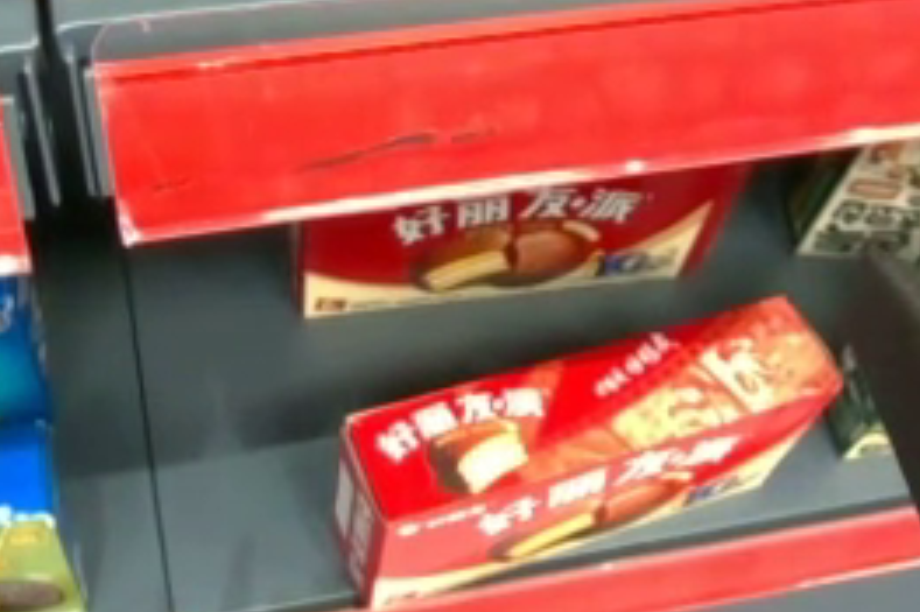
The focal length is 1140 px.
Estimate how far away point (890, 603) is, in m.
0.921
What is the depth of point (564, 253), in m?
0.650
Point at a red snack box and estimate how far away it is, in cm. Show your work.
Location: (582, 445)
Endpoints: (337, 519), (836, 380)
Size in the image = √((836 − 337)² + (519 − 380)²) = 518 px
True size ≈ 24.7 cm
Depth = focal length × true size ÷ size in the image = 1140 × 24.7 ÷ 518 = 54.4 cm
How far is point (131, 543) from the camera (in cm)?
58.8
